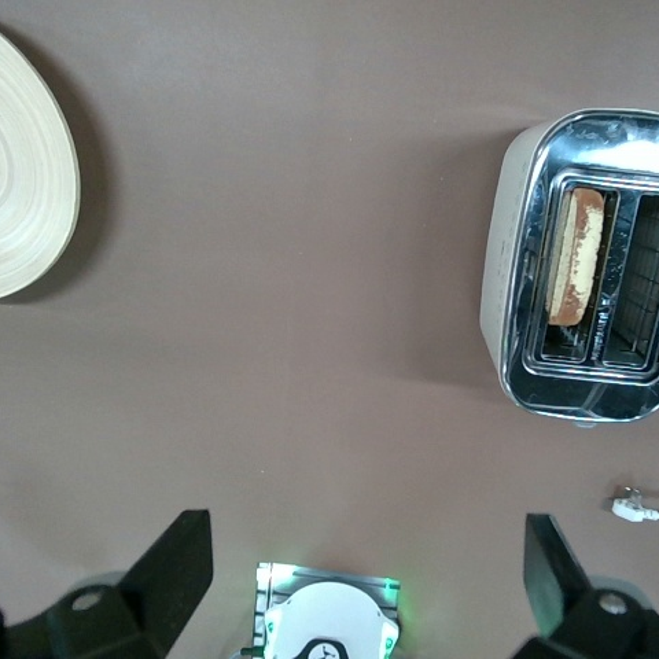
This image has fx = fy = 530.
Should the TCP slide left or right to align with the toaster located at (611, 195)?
Horizontally, the toaster located at (611, 195) is offset from the gripper to the right.

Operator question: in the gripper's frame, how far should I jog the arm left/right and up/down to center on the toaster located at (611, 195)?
To center the toaster located at (611, 195) on the tool axis, the gripper moves 6.8 inches to the right and 5.3 inches up.

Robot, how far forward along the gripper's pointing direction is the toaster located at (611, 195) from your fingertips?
The gripper's remaining advance to be level with the toaster located at (611, 195) is 10.4 inches.

